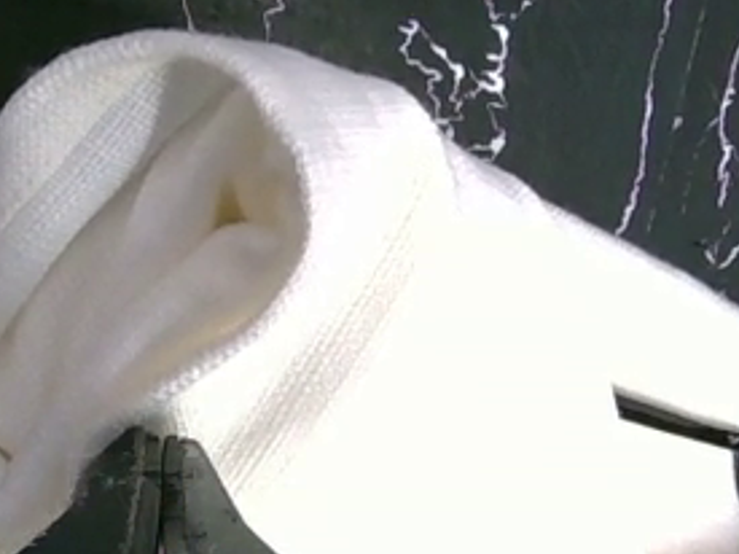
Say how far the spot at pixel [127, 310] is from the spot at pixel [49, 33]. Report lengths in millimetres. The distance is about 41 millimetres.
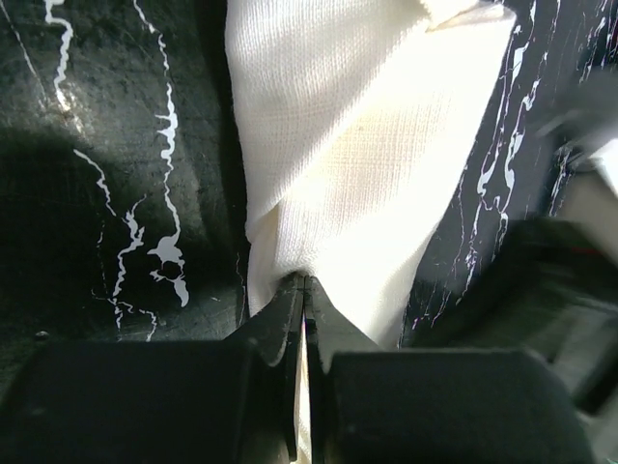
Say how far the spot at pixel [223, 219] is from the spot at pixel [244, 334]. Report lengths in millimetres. The distance is about 52 millimetres.
